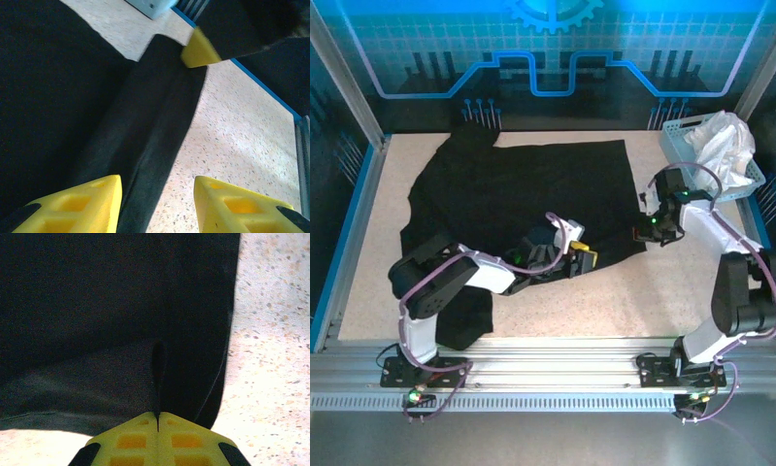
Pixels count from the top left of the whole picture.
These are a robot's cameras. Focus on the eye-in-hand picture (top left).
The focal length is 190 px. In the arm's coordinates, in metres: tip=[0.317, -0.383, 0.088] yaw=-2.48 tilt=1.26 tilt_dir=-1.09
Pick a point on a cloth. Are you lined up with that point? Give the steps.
Cloth: pixel (58, 97)
Where the gripper would land, going straight down: (112, 218)
Offset right in the image ≈ -0.070 m
Offset up in the image ≈ 0.094 m
Image right, in the arm's axes = (cos(yaw), sin(yaw)) = (cos(-2.48), sin(-2.48)) = (-0.789, -0.614)
Image up, in the arm's axes = (-sin(yaw), cos(yaw)) = (0.614, -0.789)
Move = offset right × image right + offset up × image up = -0.070 × (-0.789, -0.614) + 0.094 × (0.614, -0.789) = (0.113, -0.031) m
New position = tip + move = (0.317, -0.383) + (0.113, -0.031) = (0.430, -0.414) m
Distance to move = √(0.113² + (-0.031)²) = 0.117 m
Lined up (within 0.02 m)? 0.117 ≥ 0.02, so no
